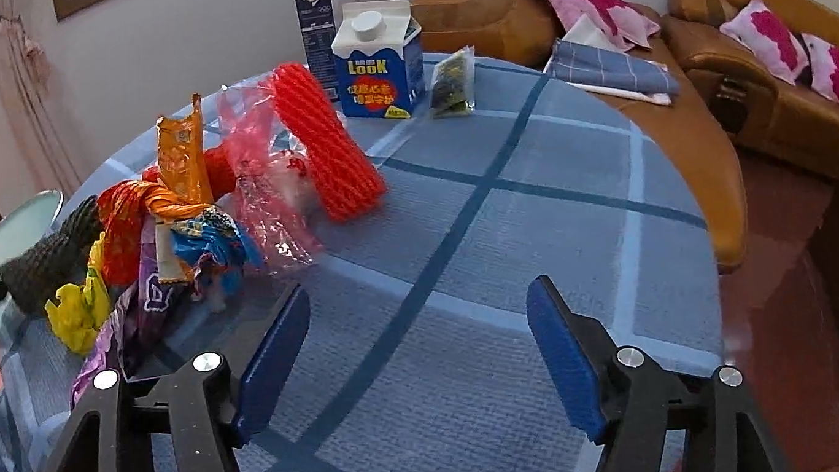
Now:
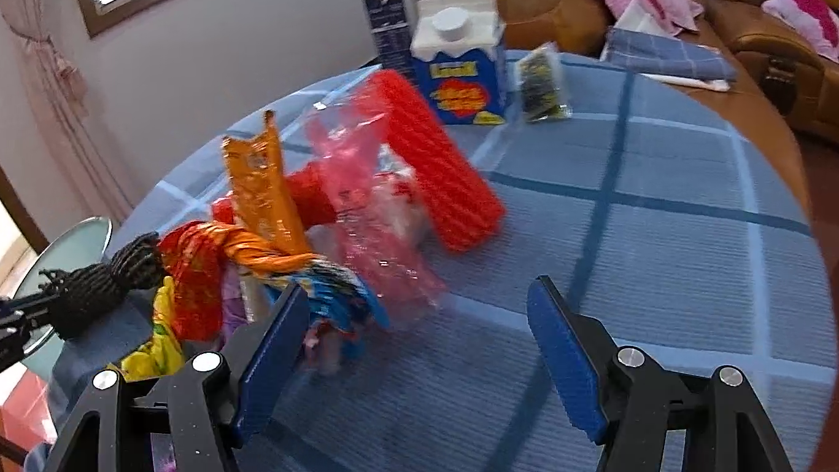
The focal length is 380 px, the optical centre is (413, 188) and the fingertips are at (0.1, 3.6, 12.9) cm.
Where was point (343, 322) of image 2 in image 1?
[220, 258]
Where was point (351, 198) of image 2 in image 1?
[248, 166]
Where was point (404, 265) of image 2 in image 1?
[287, 225]
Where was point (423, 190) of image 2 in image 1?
[312, 165]
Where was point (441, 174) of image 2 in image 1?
[328, 152]
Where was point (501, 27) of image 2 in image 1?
[415, 30]
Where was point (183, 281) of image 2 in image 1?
[111, 228]
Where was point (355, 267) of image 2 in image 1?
[246, 223]
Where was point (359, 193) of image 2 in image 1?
[256, 164]
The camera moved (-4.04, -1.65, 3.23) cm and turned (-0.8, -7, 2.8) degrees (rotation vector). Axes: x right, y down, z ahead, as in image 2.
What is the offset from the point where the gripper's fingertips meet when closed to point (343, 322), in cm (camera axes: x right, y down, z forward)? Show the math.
Match in image 1: (220, 258)
Lens distortion: large, but it mostly cancels out here
Corrected for the turn = (220, 258) rotated by (0.8, 7, -2.8) degrees = (279, 257)
Parallax in y = 257 - 322 = -65 px
Pixels from centre = 257 - 188 = 69 px
Depth = (focal length * move down - pixels from centre * move ahead) / parallax = (380 * (-1.65) - 69 * 3.23) / (-65) = (-627 - 222.87) / (-65) = -849.87 / (-65) = 13.1 cm
Right of the camera ~ -2.6 cm
Down from the camera ~ 4.9 cm
Offset = (right, down, depth) - fingertips = (-2.6, 4.9, 13.1) - (0.1, 3.6, 12.9) = (-2.7, 1.3, 0.2) cm
Would the fingertips close on that exact spot? maybe
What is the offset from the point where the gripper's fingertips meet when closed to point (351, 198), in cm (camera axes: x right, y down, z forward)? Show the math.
Match in image 1: (248, 166)
Lens distortion: too large to triangulate
Depth ~ 18.4 cm
Right of the camera = (x - centre x) * depth / focal length = (351 - 413) * 18.4 / 380 = -3.0 cm
Down from the camera = (y - centre y) * depth / focal length = (198 - 188) * 18.4 / 380 = 0.5 cm
Offset = (right, down, depth) - fingertips = (-3.0, 0.5, 18.4) - (0.1, 3.6, 12.9) = (-3.1, -3.1, 5.5) cm
Would the fingertips close on that exact spot? no
